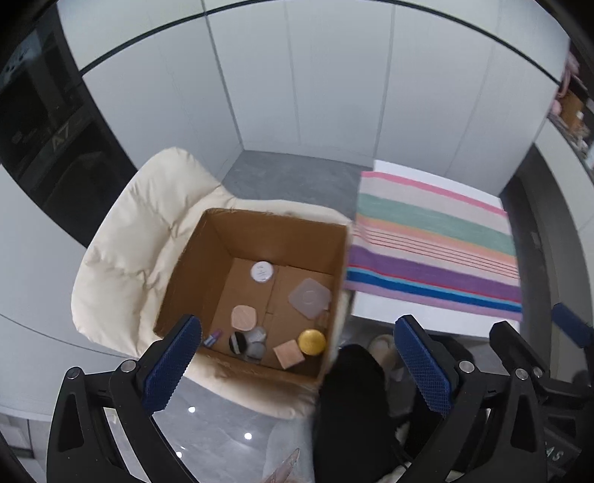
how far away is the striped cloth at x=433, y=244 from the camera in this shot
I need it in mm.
569
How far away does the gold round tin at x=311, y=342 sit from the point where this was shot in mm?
450
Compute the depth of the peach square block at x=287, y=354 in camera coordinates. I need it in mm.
452
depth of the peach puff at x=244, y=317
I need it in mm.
526
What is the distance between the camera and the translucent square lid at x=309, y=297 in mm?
529
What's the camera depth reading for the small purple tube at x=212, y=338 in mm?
511
